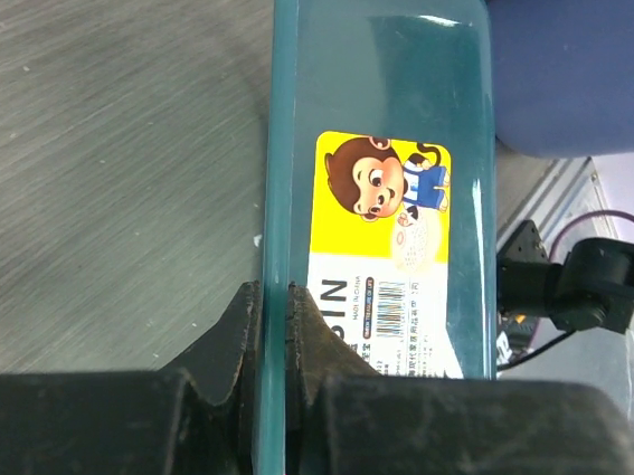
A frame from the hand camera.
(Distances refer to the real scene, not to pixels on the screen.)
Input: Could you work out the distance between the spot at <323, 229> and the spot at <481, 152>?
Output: ~75 mm.
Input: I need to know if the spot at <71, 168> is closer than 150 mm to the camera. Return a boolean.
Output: False
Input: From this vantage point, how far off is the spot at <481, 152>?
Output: ~195 mm.
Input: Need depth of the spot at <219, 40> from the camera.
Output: ~365 mm.
